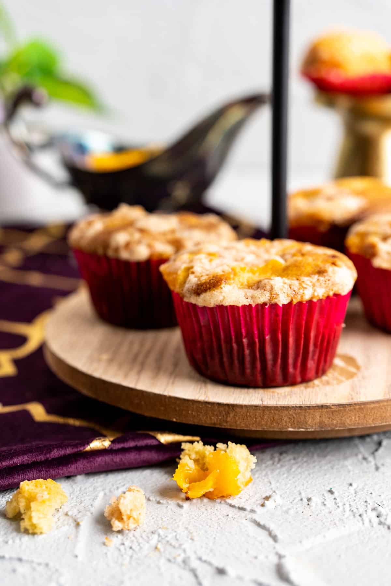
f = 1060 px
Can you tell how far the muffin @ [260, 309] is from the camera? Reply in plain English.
Estimated at 38.1 cm.
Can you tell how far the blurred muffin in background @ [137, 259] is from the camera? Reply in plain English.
Estimated at 44.5 cm.
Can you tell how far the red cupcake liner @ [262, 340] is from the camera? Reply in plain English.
Estimated at 38.8 cm.
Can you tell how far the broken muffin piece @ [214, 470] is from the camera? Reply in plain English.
Estimated at 36.2 cm.
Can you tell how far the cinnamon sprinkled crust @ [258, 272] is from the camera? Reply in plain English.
Estimated at 39.3 cm.
